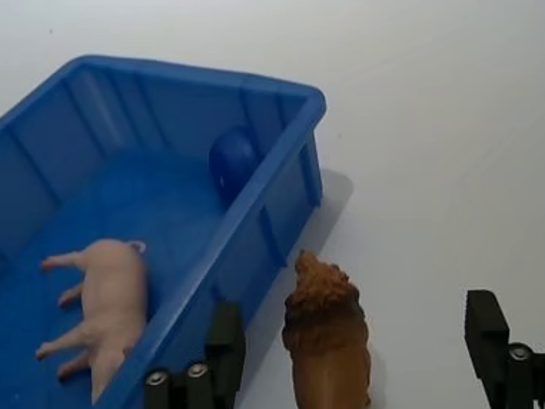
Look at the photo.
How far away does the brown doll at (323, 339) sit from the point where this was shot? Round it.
Roughly 0.21 meters.
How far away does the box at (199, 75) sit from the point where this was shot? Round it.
Roughly 0.33 meters.
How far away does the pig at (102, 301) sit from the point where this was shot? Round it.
Roughly 0.28 meters.
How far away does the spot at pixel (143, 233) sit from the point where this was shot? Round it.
Roughly 0.35 meters.
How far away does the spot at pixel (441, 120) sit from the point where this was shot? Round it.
Roughly 0.37 meters.
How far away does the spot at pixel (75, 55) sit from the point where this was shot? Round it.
Roughly 0.53 meters.
